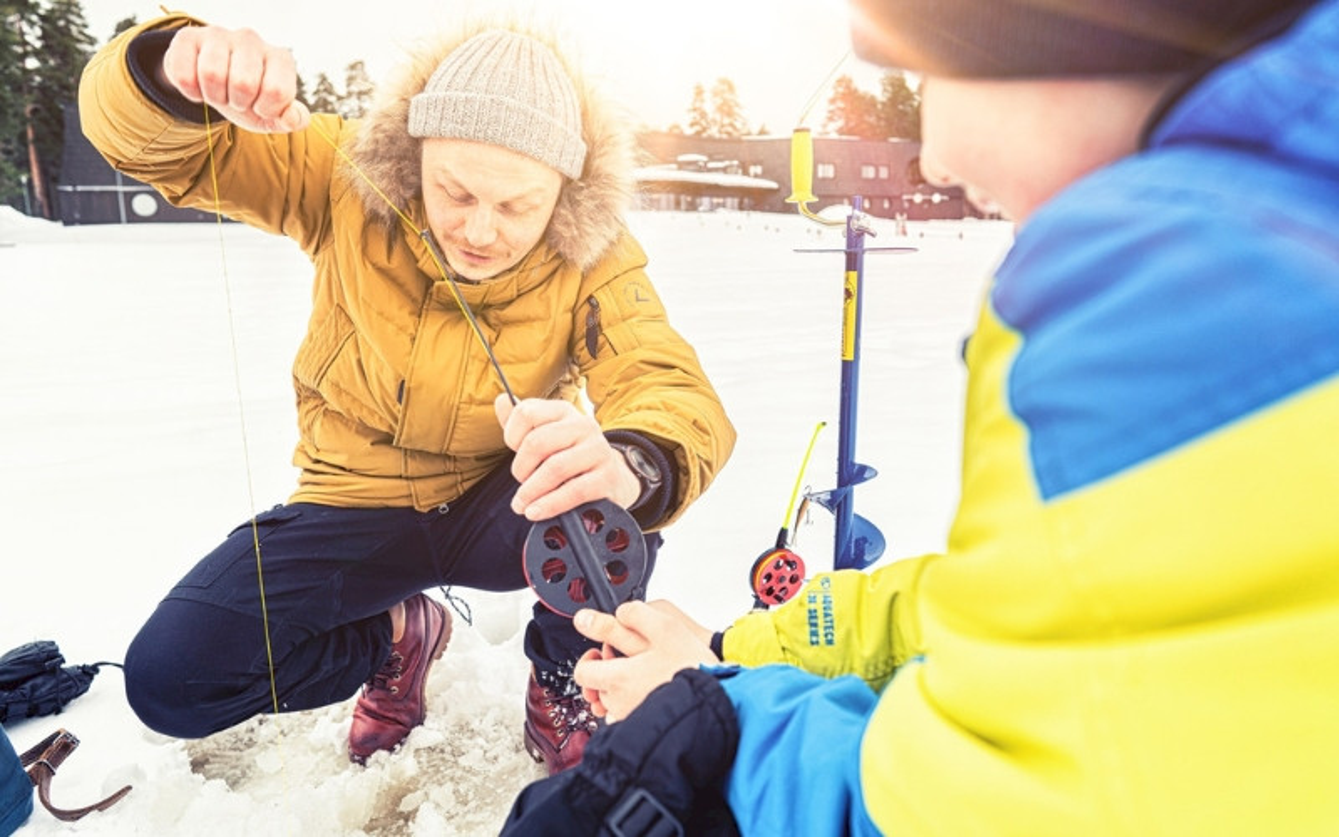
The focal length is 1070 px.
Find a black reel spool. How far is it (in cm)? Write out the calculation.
Location: (586, 559)
Edges: (526, 571), (645, 546)
Apparent size = √((645 - 526)² + (571 - 546)²) = 122 px
Physical size ≈ 11.5 cm
Distance from the camera = focal length × physical size / apparent size = 1070 × 11.5 / 122 = 100.9 cm
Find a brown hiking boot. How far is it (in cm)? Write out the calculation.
Location: (400, 682)
Edges: (360, 764), (437, 603)
Apparent size = √((437 - 360)² + (764 - 603)²) = 178 px
Physical size ≈ 24.0 cm
Distance from the camera = focal length × physical size / apparent size = 1070 × 24.0 / 178 = 144.3 cm
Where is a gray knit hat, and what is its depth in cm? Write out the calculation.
Location: (504, 101)
Edges: (429, 79), (579, 123)
Apparent size = √((579 - 429)² + (123 - 79)²) = 156 px
Physical size ≈ 18.8 cm
Distance from the camera = focal length × physical size / apparent size = 1070 × 18.8 / 156 = 128.9 cm
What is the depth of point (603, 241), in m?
1.382
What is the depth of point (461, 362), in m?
1.375
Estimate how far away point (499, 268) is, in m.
1.341
